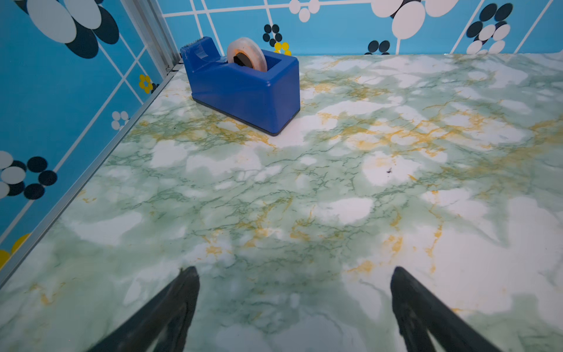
Point <356, 169> and the green-veined marble-patterned tabletop at pixel <304, 197>: distance?
1) 30 cm 2) 7 cm 3) 3 cm 4) 14 cm
Answer:
2) 7 cm
What's the z-distance of the green-veined marble-patterned tabletop at pixel <304, 197> from the camera?
1) 20 cm 2) 14 cm
Answer:
1) 20 cm
Point <321, 255> closer than the blue plastic tape dispenser at pixel <244, 88>?
1) Yes 2) No
Answer:
1) Yes
